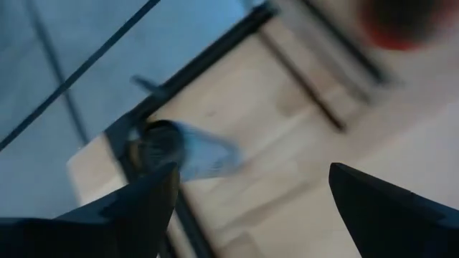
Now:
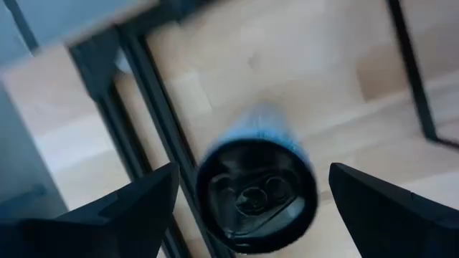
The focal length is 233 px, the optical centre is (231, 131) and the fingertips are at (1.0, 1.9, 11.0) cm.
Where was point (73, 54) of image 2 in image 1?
[107, 136]
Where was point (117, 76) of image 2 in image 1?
[130, 144]
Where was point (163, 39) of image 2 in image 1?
[155, 116]
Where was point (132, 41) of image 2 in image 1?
[138, 122]
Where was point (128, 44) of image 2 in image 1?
[135, 123]
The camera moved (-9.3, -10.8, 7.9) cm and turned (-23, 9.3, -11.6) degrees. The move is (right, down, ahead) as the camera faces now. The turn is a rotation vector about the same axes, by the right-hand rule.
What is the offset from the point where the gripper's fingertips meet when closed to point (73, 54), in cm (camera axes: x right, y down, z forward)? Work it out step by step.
In image 1: (107, 136)
Lens distortion: small
With the camera's turn undone = (107, 136) rotated by (23, -9.3, 11.6) degrees = (48, -4)
Parallax in y = -4 - 54 = -58 px
Pixels from centre = -4 - 131 = -135 px
Depth = (focal length · move down - pixels from centre · move ahead) / parallax = (233 · (-10.8) - (-135) · 7.9) / (-58) = (-2516.4 - (-1066.5)) / (-58) = -1449.9 / (-58) = 25.0 cm
Right of the camera ≈ -17.2 cm
Down from the camera ≈ -8.4 cm
From the fingertips = (right, down, depth) - fingertips = (-17.2, -8.4, 25.0) - (1.0, 1.9, 11.0) = (-18.2, -10.3, 14.0) cm
If I closed now, would that point be between the fingertips? no
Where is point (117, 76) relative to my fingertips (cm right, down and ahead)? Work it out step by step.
In image 1: (130, 144)
Lens distortion: small
With the camera's turn undone = (130, 144) rotated by (23, -9.3, 11.6) degrees = (80, 14)
Parallax in y = 14 - 76 = -62 px
Pixels from centre = 14 - 131 = -117 px
Depth = (focal length · move down - pixels from centre · move ahead) / parallax = (233 · (-10.8) - (-117) · 7.9) / (-62) = (-2516.4 - (-924.3)) / (-62) = -1592.1 / (-62) = 25.7 cm
Right of the camera = (x - centre x) · depth / focal length = (117 - 231) · 25.7 / 233 = -12.6 cm
Down from the camera = (y - centre y) · depth / focal length = (76 - 131) · 25.7 / 233 = -6.1 cm
From the fingertips = (right, down, depth) - fingertips = (-12.6, -6.1, 25.7) - (1.0, 1.9, 11.0) = (-13.6, -8.0, 14.7) cm
If I closed now, would that point be between the fingertips? no
